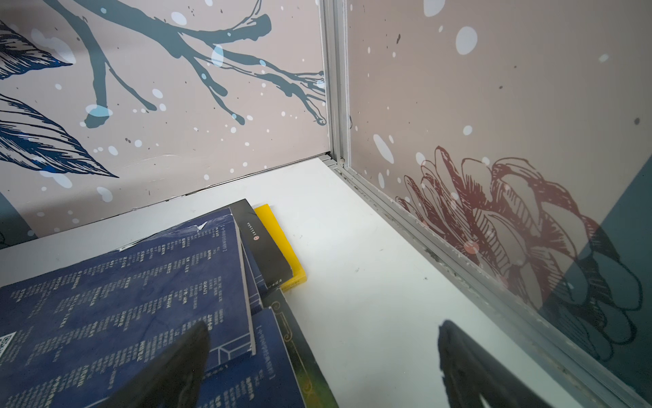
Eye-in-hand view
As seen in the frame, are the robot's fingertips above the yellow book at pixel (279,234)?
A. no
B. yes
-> A. no
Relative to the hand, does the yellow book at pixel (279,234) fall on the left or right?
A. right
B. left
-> B. left
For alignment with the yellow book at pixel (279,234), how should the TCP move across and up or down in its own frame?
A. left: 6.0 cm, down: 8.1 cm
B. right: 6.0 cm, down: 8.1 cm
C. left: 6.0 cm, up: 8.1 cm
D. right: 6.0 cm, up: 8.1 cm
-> A. left: 6.0 cm, down: 8.1 cm
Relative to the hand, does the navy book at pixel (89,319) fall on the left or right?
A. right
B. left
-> B. left
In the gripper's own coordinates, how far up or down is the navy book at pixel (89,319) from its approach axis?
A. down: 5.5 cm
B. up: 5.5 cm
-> A. down: 5.5 cm
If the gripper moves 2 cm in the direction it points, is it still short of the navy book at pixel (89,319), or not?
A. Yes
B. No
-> A. Yes
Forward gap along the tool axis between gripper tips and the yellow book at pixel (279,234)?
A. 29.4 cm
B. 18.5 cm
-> B. 18.5 cm
